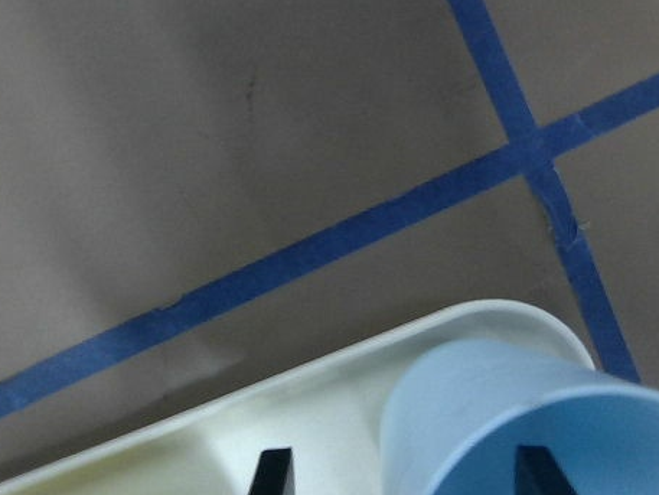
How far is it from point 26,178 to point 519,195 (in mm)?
145

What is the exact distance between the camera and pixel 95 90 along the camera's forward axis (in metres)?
0.191

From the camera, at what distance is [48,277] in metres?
0.195

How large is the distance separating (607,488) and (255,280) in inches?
4.74

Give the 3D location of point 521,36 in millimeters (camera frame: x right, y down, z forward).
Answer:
(58, -64, 201)

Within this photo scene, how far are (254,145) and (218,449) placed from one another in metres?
0.092

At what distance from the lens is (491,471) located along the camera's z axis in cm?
20.4

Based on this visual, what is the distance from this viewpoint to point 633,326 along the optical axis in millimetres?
214

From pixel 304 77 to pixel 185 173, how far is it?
4.5 centimetres

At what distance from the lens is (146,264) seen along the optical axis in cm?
19.7

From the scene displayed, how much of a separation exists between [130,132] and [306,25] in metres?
0.059

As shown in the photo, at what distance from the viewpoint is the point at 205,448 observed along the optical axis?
20.2 centimetres

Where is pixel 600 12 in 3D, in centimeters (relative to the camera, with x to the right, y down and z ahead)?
(8.3, -7.2, 20.2)

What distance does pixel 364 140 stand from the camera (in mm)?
200

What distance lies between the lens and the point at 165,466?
0.661ft

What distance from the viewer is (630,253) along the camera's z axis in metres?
0.211

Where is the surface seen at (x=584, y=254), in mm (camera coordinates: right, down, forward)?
(81, 2, 210)

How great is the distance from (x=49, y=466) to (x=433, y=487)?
11.6 centimetres
